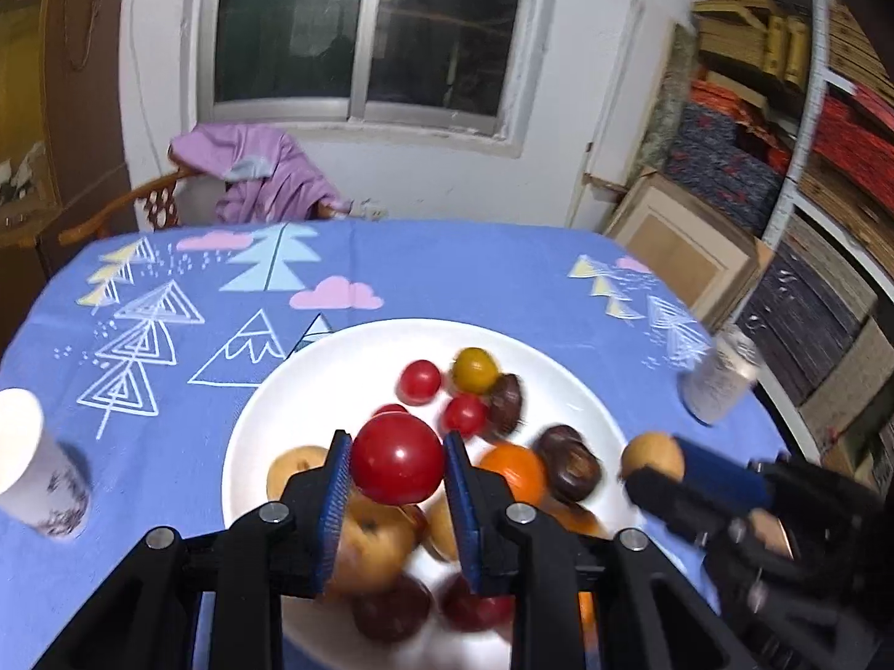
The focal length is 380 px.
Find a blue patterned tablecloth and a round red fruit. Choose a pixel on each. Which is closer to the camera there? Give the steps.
Blue patterned tablecloth: at (433, 269), depth ≈ 41.0 cm
Round red fruit: at (398, 457), depth ≈ 10.6 cm
Depths: 10.6 < 41.0
Answer: round red fruit
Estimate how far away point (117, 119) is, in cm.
79.5
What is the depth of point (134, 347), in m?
0.28
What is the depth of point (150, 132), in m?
0.90
